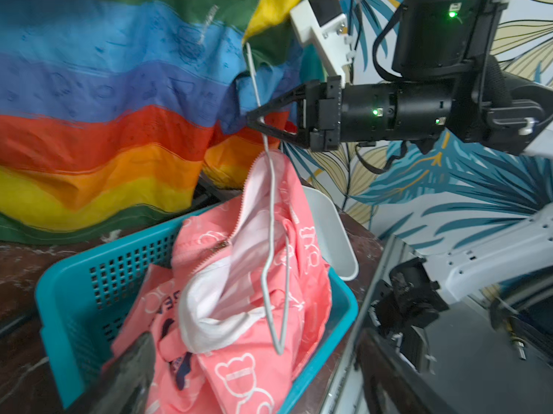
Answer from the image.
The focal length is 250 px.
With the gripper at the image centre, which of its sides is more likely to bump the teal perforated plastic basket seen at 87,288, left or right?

left

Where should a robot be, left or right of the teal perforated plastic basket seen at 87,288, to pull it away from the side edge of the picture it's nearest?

right

